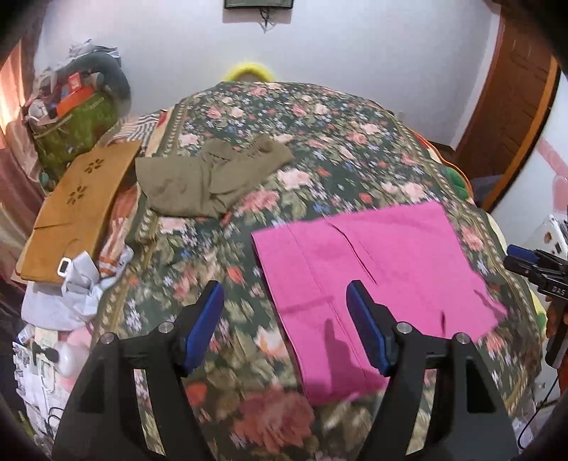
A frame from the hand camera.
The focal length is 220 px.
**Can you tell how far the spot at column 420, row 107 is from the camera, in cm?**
146.6

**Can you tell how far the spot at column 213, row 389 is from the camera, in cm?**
14.4

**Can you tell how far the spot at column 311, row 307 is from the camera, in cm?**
17.8

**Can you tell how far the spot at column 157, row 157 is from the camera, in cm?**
41.5

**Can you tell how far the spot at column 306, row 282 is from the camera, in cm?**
19.8

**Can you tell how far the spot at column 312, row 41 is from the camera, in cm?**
102.5

